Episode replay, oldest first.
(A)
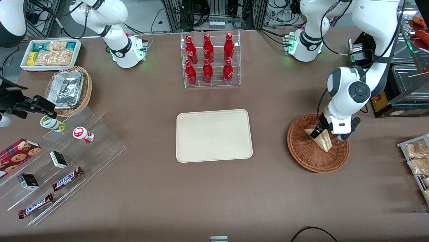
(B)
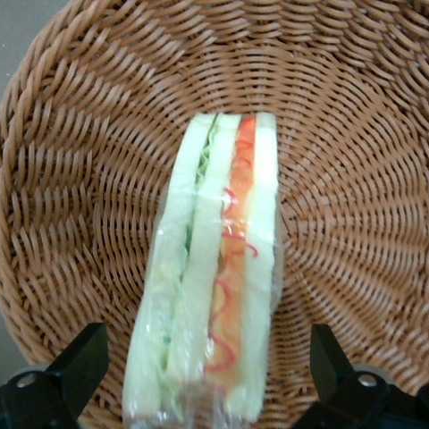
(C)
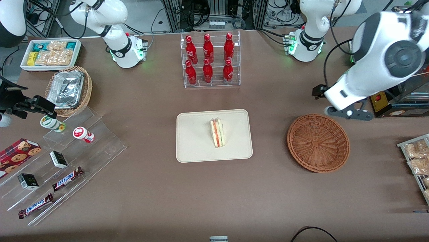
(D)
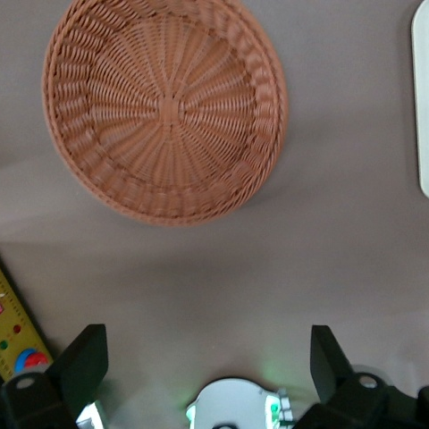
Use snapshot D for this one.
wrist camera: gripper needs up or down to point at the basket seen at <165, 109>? Up.
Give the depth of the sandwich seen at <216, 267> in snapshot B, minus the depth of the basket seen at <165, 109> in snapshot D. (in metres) -0.313 m.
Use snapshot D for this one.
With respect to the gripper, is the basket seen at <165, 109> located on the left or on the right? Left.
